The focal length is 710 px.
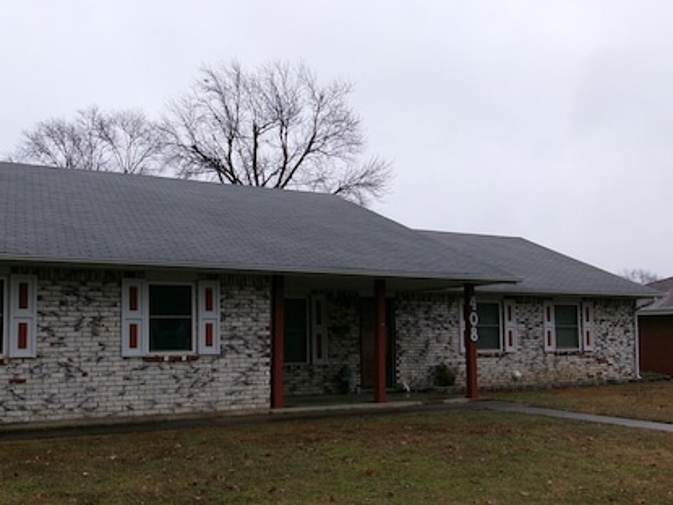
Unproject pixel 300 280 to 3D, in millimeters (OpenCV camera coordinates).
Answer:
(-748, 578, 14622)

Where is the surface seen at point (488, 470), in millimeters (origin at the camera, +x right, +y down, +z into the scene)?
(1656, 2372, 7704)

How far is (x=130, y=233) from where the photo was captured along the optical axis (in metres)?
12.3

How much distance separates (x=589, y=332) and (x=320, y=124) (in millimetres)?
21496

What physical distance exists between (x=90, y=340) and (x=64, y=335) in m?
0.42

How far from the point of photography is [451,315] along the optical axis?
17.7m

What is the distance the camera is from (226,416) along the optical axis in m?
11.9

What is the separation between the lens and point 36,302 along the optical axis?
10.8 metres

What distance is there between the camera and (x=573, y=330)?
1942 cm

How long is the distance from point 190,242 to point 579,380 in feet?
38.7

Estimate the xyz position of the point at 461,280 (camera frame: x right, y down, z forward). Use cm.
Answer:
(247, 56, 1430)

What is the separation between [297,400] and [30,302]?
241 inches

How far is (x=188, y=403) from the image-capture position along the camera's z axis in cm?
1193

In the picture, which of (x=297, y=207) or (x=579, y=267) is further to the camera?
(x=579, y=267)

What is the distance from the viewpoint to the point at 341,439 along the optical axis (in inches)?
384

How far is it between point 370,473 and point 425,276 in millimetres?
6581

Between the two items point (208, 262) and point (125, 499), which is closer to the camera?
point (125, 499)

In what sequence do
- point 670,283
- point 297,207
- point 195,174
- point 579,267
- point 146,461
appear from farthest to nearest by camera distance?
point 195,174 → point 670,283 → point 579,267 → point 297,207 → point 146,461

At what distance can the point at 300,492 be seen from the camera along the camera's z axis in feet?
21.5

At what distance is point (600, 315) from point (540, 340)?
228 centimetres

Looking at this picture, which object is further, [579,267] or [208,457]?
[579,267]

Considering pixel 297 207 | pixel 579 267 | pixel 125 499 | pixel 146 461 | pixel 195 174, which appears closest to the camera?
pixel 125 499

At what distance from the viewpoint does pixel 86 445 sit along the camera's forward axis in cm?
890
